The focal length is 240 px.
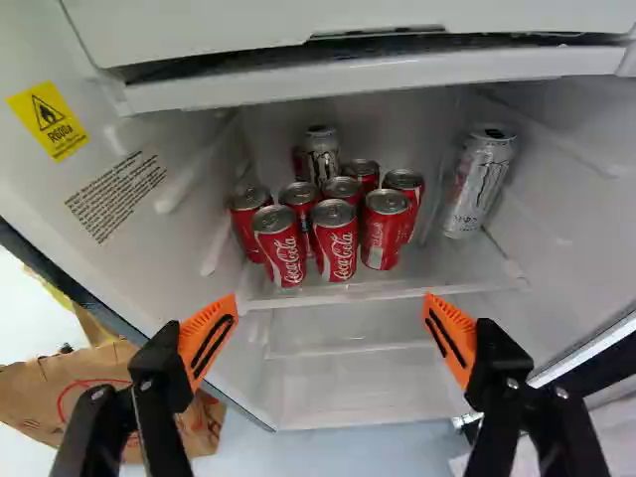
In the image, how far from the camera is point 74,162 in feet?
0.431

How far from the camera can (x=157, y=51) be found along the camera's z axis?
13.0 centimetres

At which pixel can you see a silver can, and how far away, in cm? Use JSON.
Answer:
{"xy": [321, 155], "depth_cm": 35.1}

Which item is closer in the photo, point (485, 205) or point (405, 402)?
point (485, 205)

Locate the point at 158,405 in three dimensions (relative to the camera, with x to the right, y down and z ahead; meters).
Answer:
(-0.070, 0.065, 0.095)

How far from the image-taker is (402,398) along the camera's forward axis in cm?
54.3

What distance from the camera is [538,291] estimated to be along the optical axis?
0.296 metres

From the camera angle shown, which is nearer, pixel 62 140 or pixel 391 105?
pixel 62 140

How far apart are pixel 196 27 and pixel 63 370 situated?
0.544 meters

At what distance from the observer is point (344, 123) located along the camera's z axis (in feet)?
1.372

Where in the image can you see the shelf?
(378,288)

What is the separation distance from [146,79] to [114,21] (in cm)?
4.2

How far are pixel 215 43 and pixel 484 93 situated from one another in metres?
0.386

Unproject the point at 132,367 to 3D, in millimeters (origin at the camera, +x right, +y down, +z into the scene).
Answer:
(-85, 52, 102)

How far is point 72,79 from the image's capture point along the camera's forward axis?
128mm

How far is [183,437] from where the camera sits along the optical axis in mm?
464

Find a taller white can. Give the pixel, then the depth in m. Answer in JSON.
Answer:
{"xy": [478, 184], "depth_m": 0.304}

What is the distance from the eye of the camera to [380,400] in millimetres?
542

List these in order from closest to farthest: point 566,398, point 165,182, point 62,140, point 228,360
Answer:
point 566,398 < point 62,140 < point 165,182 < point 228,360

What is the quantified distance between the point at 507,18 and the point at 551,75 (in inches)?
2.23
